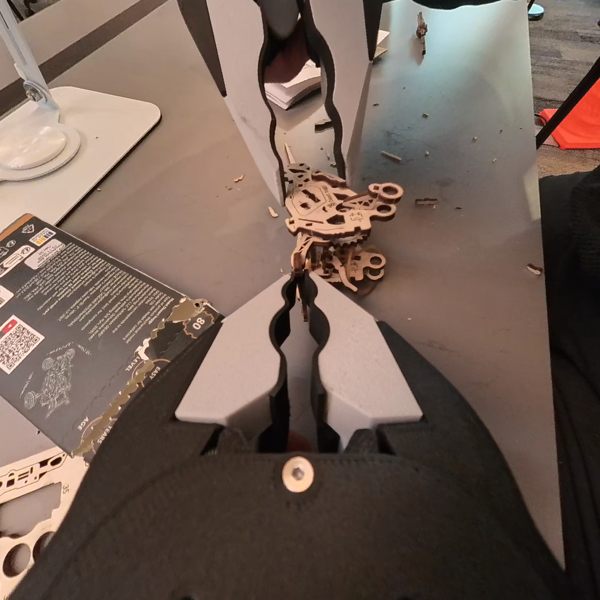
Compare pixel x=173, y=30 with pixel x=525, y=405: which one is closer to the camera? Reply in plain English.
pixel x=525, y=405
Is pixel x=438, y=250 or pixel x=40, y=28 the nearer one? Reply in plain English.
Pixel x=438, y=250 sits closer.
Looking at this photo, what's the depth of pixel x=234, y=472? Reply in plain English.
2 in from the camera.
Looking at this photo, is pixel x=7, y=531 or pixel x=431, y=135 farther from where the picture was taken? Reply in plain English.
Pixel x=431, y=135, by depth.
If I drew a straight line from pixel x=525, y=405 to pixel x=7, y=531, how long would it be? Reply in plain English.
12 in
